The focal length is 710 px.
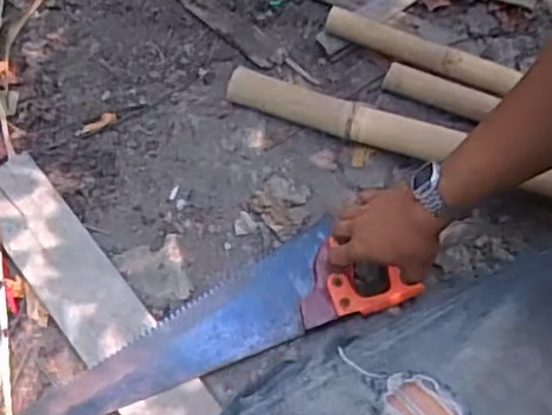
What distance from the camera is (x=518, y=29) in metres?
1.001

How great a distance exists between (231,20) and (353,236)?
0.422m

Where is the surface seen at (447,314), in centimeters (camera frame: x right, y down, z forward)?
(7.9, 5.0, 33.3)

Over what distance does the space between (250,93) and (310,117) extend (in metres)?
0.086

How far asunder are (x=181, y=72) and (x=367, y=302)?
1.394ft

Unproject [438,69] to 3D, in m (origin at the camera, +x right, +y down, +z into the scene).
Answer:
(0.213, -0.182, 0.948)

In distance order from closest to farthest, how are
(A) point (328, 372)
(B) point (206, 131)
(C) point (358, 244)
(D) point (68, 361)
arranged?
1. (A) point (328, 372)
2. (C) point (358, 244)
3. (D) point (68, 361)
4. (B) point (206, 131)

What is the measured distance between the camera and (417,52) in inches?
37.89

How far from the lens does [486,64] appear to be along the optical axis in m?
0.940

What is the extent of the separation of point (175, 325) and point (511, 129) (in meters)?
0.439

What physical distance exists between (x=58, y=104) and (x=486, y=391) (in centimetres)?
84.5

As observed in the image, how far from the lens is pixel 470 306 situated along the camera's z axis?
33.6 cm

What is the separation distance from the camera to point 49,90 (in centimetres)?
101.4

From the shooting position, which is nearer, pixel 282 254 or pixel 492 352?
pixel 492 352

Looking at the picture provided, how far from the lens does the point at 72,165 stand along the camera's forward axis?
3.112 feet

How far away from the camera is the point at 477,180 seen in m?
0.621

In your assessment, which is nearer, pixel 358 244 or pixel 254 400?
pixel 254 400

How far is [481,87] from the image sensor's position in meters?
0.937

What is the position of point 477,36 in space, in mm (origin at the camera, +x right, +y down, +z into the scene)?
(276, -234, 990)

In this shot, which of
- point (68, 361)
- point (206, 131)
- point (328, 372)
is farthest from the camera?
point (206, 131)

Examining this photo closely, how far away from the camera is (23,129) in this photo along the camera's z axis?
994mm

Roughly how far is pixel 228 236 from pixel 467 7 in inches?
18.23

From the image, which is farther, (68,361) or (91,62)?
(91,62)
